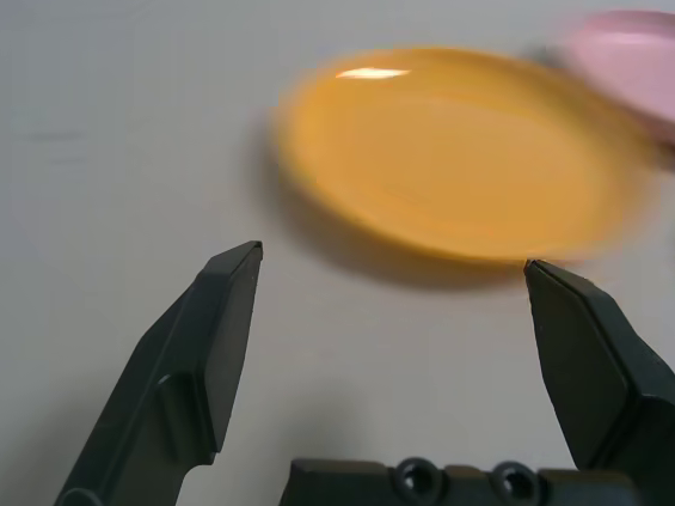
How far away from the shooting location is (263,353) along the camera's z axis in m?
0.176

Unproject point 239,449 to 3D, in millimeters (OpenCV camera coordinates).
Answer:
(-31, 63, 153)

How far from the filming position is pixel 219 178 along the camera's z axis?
0.804 ft

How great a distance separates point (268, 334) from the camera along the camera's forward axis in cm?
18.2

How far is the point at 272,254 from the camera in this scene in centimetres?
21.3

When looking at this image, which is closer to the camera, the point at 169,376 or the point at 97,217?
the point at 169,376

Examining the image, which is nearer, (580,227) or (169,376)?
(169,376)

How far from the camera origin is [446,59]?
0.984ft

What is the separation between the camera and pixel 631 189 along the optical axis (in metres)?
0.237

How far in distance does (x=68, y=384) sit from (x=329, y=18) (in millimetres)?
315

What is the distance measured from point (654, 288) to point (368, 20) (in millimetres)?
281

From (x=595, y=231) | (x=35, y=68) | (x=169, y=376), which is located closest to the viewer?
(x=169, y=376)

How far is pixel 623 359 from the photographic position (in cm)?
8.2

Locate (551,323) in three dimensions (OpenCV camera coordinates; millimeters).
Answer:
(50, 16, 108)

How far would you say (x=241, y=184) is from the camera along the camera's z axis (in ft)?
0.793

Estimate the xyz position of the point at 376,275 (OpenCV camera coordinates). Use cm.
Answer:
(1.7, 1.0, 20.3)

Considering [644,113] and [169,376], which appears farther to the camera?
[644,113]

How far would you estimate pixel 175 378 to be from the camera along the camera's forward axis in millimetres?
79

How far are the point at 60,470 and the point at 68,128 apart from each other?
194 mm

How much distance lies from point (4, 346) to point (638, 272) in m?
0.257

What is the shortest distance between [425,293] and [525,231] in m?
0.063

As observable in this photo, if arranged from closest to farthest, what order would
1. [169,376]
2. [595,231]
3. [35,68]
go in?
[169,376] < [595,231] < [35,68]

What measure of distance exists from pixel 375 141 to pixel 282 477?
18.0 cm
